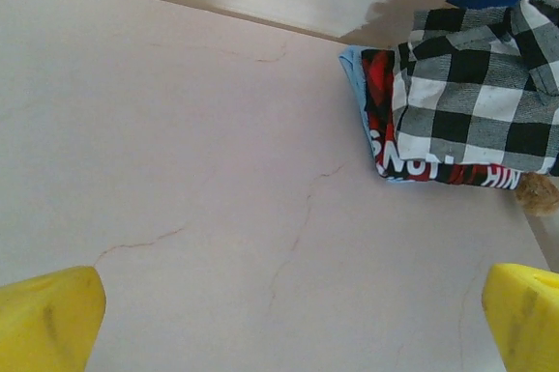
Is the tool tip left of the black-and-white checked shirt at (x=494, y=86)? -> Yes.
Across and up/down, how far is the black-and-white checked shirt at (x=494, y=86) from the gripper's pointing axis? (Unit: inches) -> It's 8.4 in right and 1.7 in down in the gripper's frame.
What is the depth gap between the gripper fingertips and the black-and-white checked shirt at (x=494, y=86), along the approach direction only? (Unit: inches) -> 12.3 in ahead.
